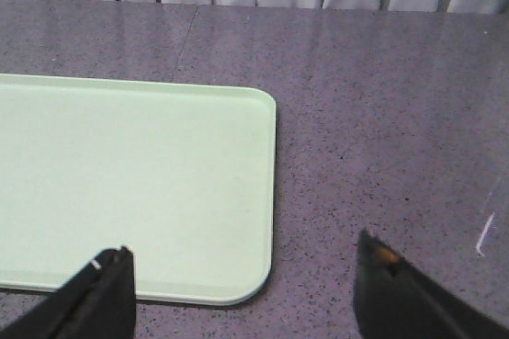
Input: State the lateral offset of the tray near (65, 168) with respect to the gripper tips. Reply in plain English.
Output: The lateral offset of the tray near (65, 168) from the gripper fingertips is 0.15m left.
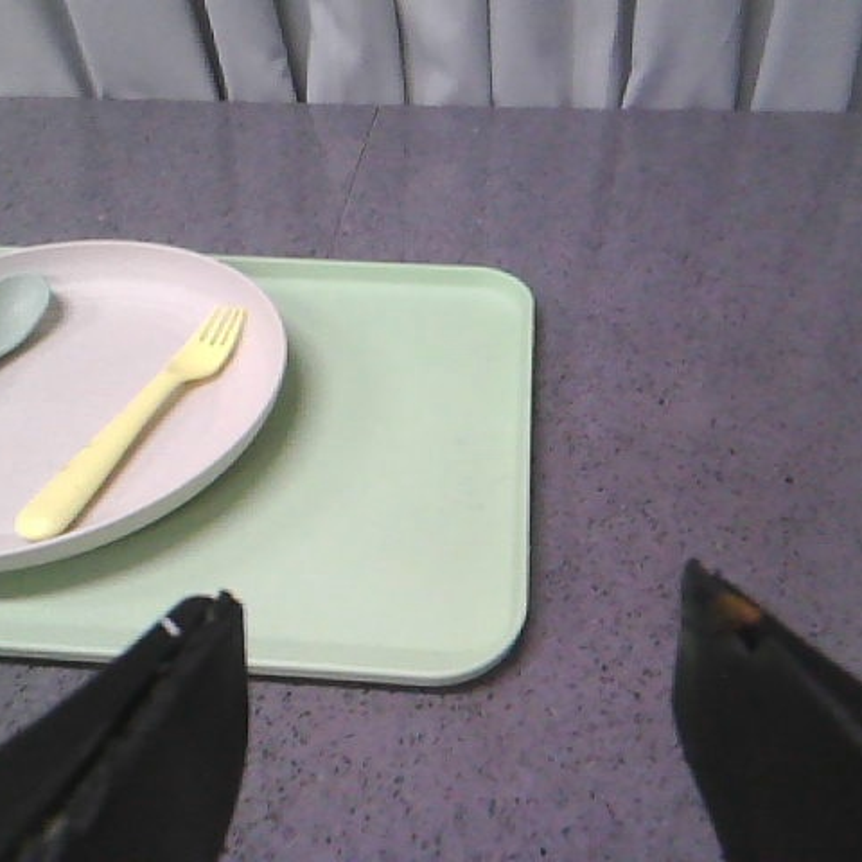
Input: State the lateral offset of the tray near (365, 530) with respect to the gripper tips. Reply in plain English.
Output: The lateral offset of the tray near (365, 530) from the gripper fingertips is 0.03m left.
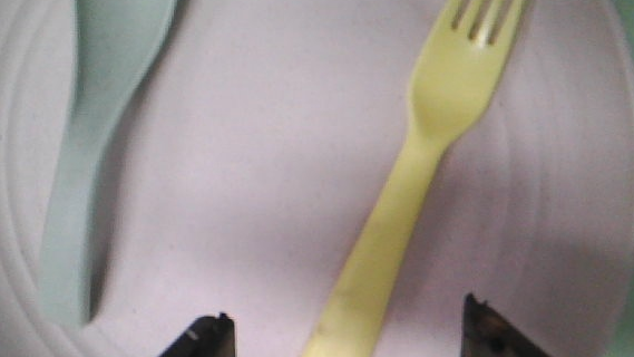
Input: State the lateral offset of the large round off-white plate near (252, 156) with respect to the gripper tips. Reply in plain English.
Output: The lateral offset of the large round off-white plate near (252, 156) from the gripper fingertips is 0.03m left.
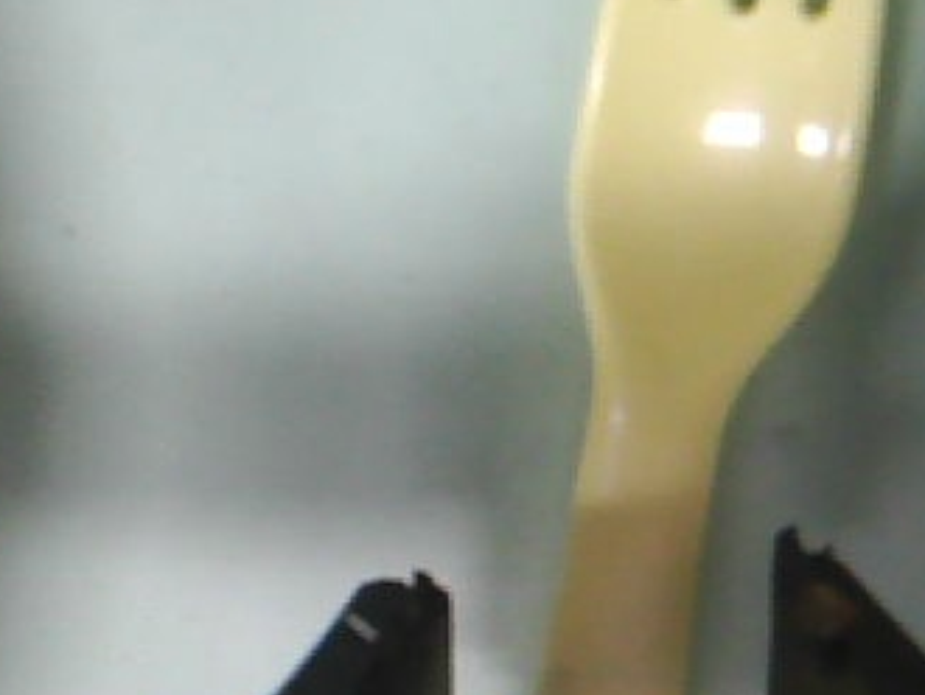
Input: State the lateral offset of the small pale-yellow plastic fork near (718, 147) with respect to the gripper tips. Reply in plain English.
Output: The lateral offset of the small pale-yellow plastic fork near (718, 147) from the gripper fingertips is 0.01m right.
